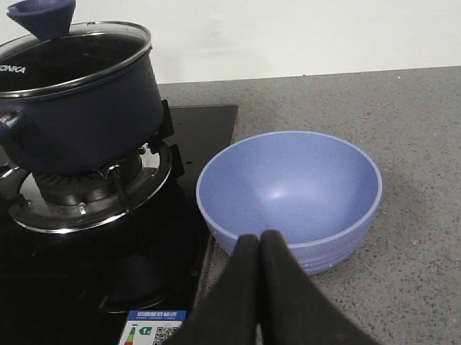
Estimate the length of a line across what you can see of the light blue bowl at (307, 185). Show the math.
True span ≈ 14.7 cm
Edge pixels: (201, 174), (372, 219)
Span in the image = √((372 − 201)² + (219 − 174)²) = 177 px
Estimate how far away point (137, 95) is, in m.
0.38
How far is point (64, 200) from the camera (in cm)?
41.0
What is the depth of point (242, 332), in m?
0.07
